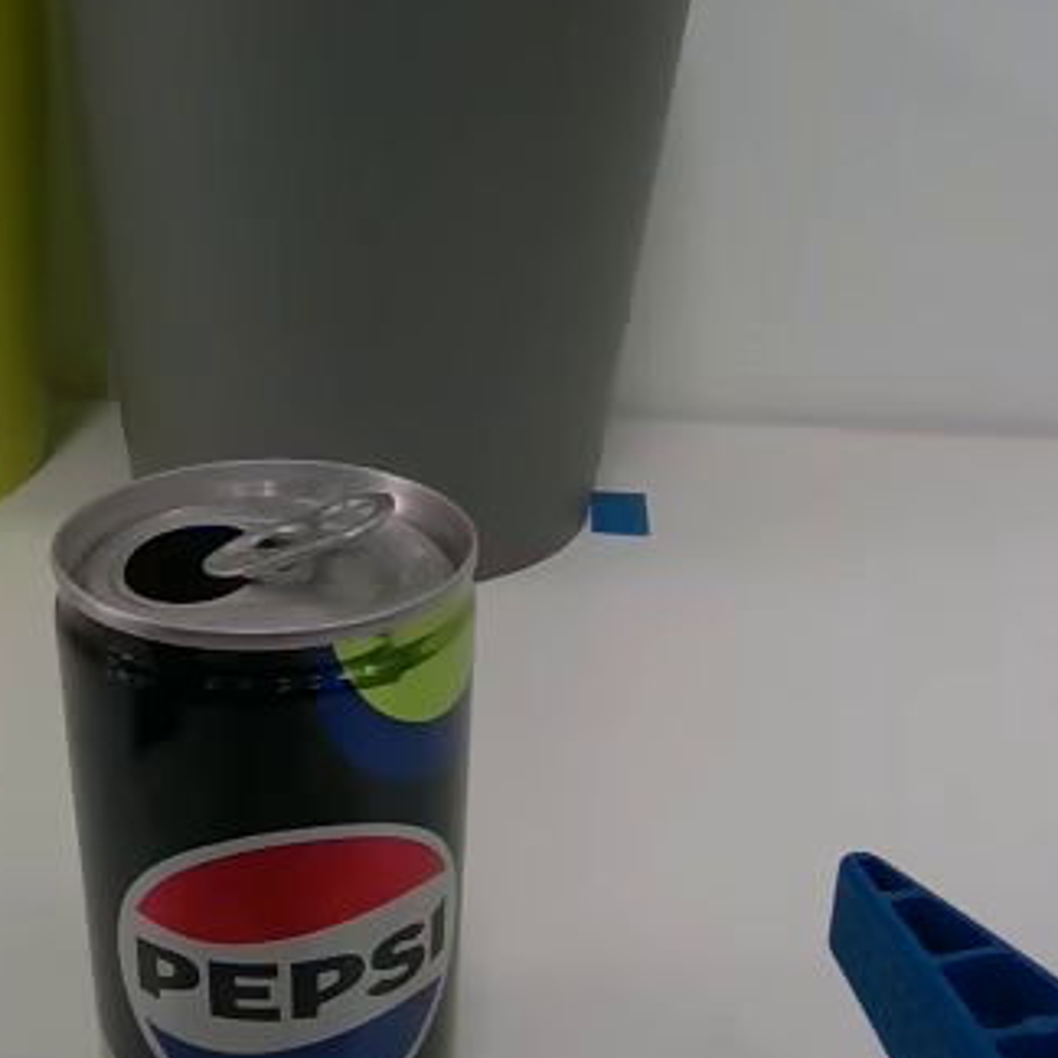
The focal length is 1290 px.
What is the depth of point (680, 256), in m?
0.511
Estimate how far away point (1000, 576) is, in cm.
39.6
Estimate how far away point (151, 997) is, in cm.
15.9
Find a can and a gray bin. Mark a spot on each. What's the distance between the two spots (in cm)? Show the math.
Can: at (269, 723), depth ≈ 13.9 cm
Gray bin: at (377, 63), depth ≈ 31.0 cm
Offset across the image ≈ 13.6 cm
Depth offset = 31.0 - 13.9 = 17.1 cm
Distance = √(offset across the image² + depth offset²) = √(13.6² + 17.1²) = 21.8 cm
